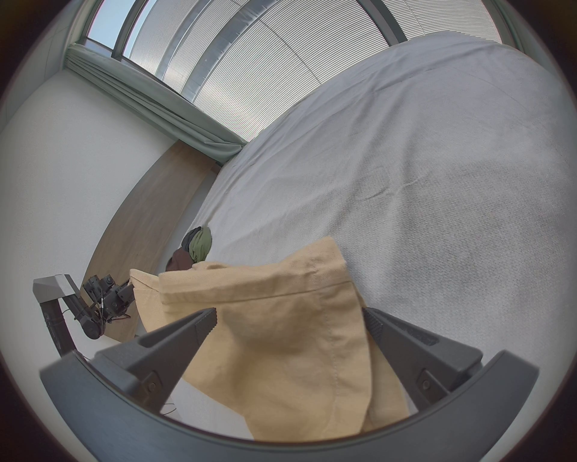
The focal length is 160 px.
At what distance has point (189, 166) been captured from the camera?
3.529ft

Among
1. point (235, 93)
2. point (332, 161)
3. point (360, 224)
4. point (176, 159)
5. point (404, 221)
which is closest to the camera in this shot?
point (404, 221)

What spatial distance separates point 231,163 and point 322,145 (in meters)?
0.944

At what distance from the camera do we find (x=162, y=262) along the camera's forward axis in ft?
2.622

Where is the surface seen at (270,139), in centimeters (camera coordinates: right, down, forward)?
(-7.4, -39.6, 61.6)

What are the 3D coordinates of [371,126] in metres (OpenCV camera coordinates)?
(0.136, -0.170, 0.204)

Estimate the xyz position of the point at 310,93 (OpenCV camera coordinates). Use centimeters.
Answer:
(13.2, -78.8, 70.4)

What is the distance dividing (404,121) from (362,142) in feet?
0.241

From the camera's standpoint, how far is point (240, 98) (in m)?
0.876

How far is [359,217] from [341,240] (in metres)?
0.029

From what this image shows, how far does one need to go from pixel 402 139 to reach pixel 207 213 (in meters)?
0.765

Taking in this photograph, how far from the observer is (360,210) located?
0.502ft

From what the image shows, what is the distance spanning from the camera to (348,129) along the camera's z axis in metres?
0.245

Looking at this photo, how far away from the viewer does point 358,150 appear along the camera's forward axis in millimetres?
198

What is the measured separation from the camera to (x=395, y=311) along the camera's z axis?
0.297 ft

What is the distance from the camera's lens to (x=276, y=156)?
428 mm

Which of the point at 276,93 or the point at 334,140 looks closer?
the point at 334,140

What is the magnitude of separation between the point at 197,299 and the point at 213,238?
1.386 feet

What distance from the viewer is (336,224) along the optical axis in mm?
167

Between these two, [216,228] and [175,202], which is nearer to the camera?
[216,228]

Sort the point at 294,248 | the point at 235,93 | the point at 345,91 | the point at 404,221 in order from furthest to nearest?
1. the point at 235,93
2. the point at 345,91
3. the point at 294,248
4. the point at 404,221

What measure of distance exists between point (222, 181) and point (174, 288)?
892 millimetres

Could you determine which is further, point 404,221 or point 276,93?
point 276,93
